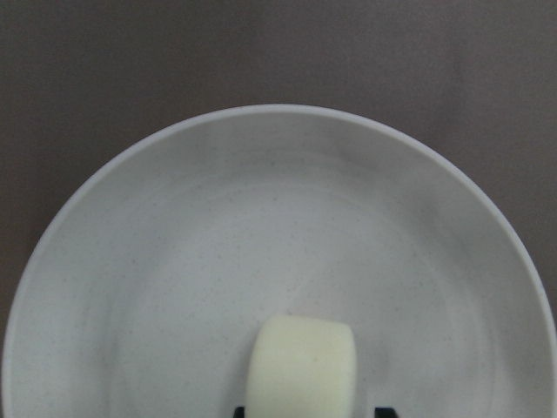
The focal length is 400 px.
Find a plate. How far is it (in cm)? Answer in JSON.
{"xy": [244, 215], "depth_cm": 16.2}
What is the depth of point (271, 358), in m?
0.130
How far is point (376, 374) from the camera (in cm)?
16.2
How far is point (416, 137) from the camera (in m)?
0.167
